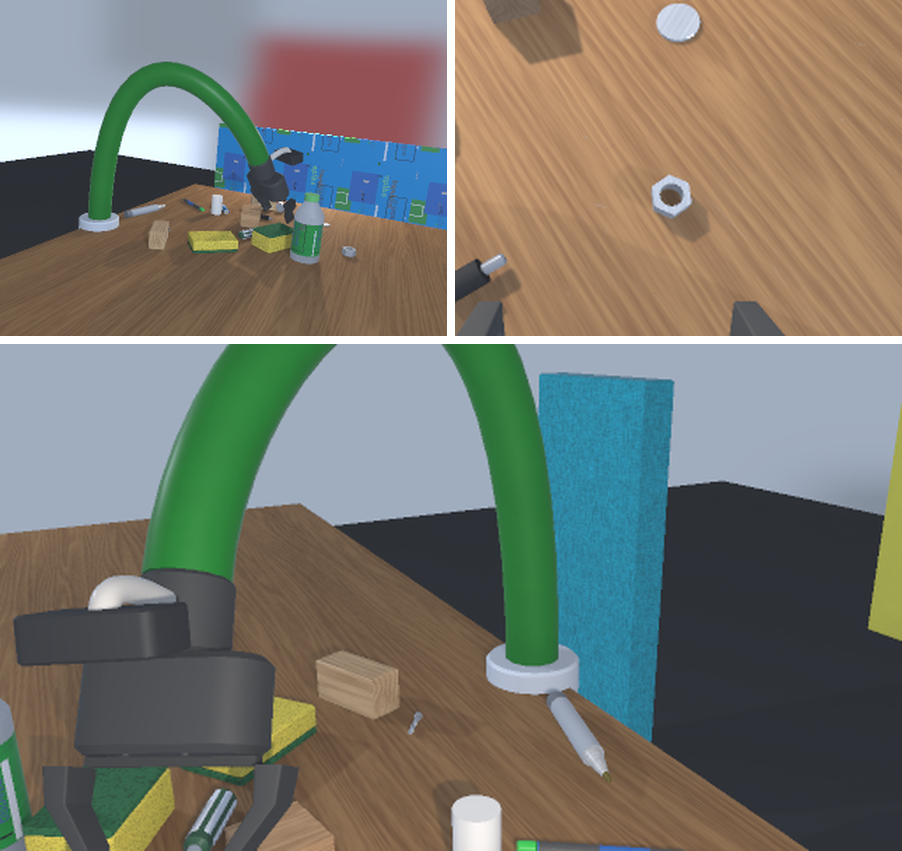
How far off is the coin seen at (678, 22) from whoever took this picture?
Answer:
The distance from the camera to the coin seen at (678, 22) is 21.2 centimetres.
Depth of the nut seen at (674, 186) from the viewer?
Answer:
Measured from the camera, the nut seen at (674, 186) is 18.0 centimetres away.
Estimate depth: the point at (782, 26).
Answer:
In this image, the depth of the point at (782, 26) is roughly 22.0 centimetres.
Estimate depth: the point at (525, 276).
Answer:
The camera sees the point at (525, 276) at a depth of 16.0 centimetres.
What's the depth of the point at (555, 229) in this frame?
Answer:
Measured from the camera, the point at (555, 229) is 16.9 centimetres away.
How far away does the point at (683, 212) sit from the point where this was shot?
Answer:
The range from the camera to the point at (683, 212) is 18.1 centimetres.
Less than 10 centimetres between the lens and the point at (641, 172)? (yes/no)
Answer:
no
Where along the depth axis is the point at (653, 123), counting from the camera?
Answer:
Seen from the camera, the point at (653, 123) lies at a depth of 19.3 centimetres.
